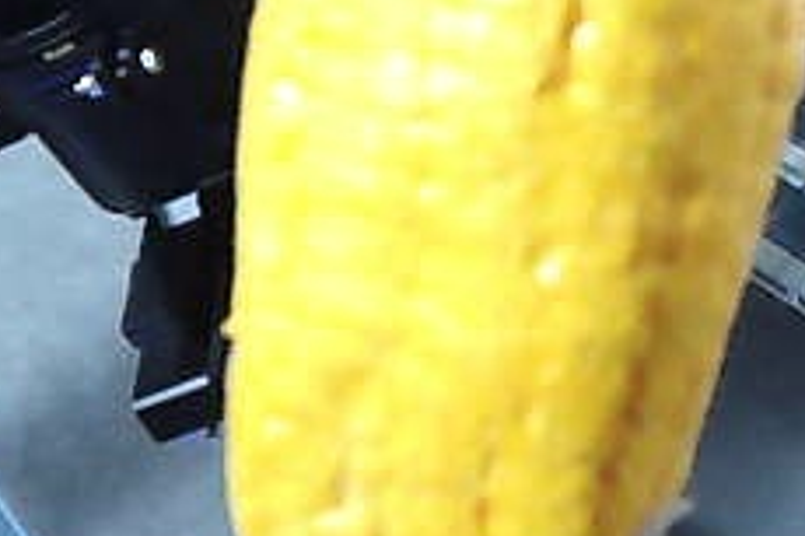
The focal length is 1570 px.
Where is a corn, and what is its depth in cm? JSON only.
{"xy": [540, 1], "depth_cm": 10.2}
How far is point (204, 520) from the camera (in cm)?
55.3
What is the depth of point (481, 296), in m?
0.108
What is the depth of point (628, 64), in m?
0.104
